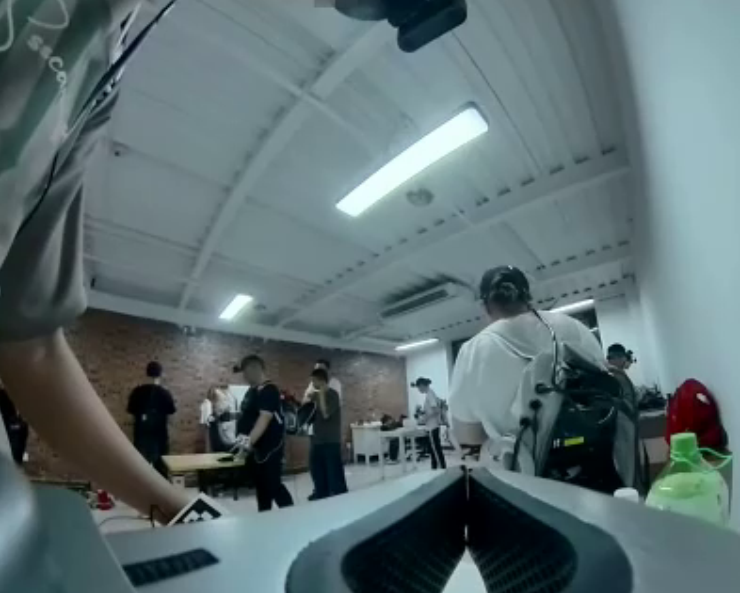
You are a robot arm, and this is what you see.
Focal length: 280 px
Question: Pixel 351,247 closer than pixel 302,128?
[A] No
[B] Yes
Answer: A

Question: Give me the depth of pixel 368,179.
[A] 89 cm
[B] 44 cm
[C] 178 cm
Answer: C

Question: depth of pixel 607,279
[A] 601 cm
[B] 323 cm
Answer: B

